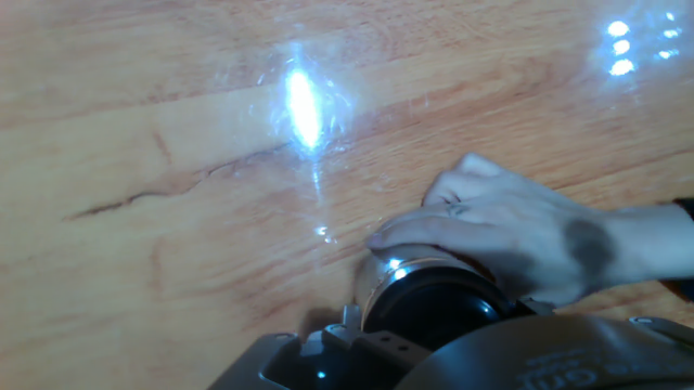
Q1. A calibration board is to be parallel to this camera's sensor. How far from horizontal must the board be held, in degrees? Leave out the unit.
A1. 2

